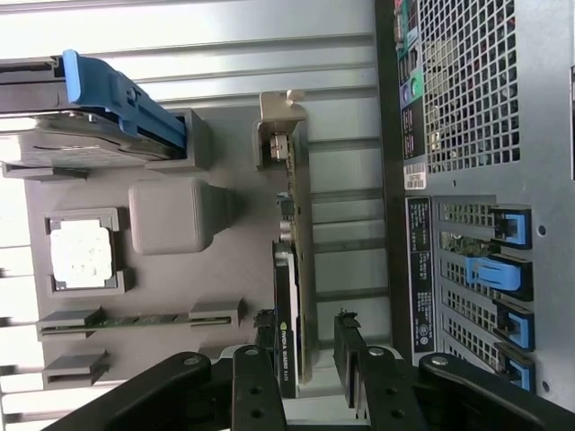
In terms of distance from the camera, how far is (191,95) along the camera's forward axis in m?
0.273

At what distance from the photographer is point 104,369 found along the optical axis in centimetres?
27.2

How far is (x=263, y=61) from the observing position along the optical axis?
27.1 cm

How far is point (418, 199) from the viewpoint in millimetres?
263

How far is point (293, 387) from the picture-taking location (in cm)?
20.8

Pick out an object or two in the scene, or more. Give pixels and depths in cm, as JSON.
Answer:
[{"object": "upright gpu", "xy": [295, 224], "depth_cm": 20.1}]

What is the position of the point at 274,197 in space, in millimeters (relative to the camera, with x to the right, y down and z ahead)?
(-9, -17, 274)

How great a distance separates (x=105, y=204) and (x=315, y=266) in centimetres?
17.0

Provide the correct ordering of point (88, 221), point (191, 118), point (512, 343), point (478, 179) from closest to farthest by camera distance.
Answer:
point (512, 343) → point (478, 179) → point (191, 118) → point (88, 221)

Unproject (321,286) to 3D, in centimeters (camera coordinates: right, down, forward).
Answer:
(2.8, 5.4, 28.5)

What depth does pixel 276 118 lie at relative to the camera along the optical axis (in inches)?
5.94

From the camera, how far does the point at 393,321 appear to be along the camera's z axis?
27.2cm

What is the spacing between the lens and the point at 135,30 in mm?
269

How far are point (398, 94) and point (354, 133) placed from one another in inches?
1.65

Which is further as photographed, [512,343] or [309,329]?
[309,329]

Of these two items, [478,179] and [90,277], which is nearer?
[478,179]

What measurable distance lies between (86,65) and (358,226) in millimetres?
215

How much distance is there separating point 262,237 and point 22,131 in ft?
0.569
